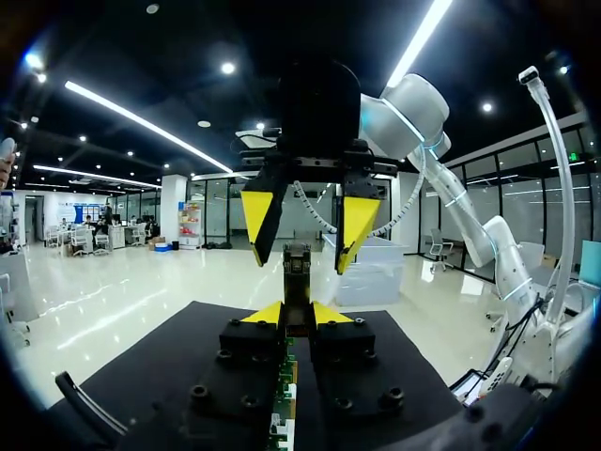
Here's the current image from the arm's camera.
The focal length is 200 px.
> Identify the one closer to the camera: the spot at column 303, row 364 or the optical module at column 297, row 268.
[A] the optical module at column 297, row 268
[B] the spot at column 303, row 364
[A] the optical module at column 297, row 268
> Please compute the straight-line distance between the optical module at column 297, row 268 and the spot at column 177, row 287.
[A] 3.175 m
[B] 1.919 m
[A] 3.175 m
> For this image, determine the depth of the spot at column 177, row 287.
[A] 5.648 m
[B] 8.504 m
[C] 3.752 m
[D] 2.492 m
[D] 2.492 m
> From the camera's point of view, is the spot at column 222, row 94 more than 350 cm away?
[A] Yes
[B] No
[B] No
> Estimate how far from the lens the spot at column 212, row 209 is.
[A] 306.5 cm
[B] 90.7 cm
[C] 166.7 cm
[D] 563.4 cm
[D] 563.4 cm
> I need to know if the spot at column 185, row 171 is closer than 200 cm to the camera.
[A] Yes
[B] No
[B] No
